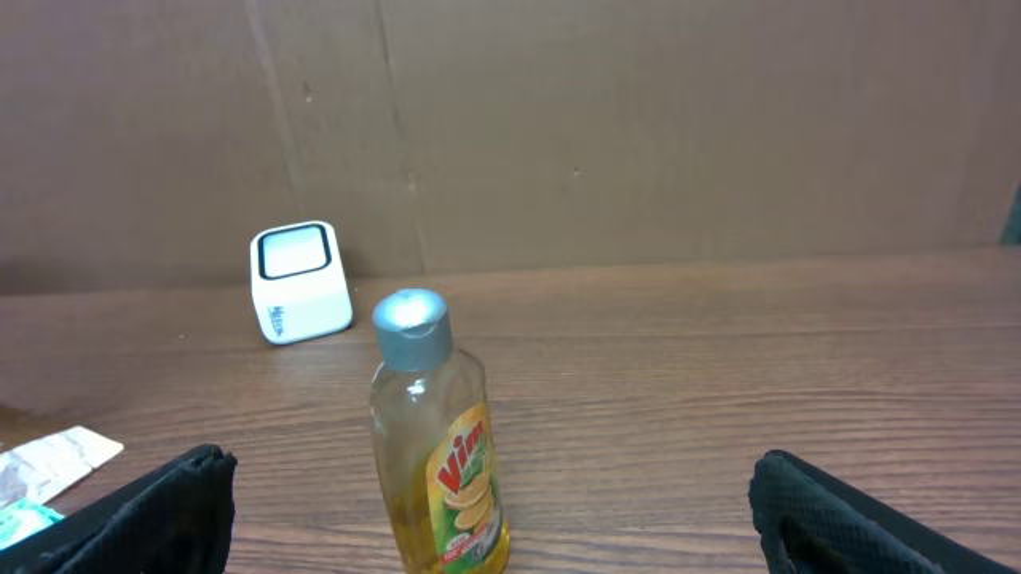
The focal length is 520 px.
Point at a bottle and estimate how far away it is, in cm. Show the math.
Location: (426, 404)
Endpoints: (374, 443), (488, 425)
Size in the image = sqrt((488 - 374)^2 + (443 - 425)^2) = 115 px
Real size: about 5.2 cm
Depth = focal length * real size / size in the image = 520 * 5.2 / 115 = 23.5 cm
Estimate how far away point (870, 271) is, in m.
0.550
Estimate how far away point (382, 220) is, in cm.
63.6
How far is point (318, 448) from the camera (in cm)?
38.0
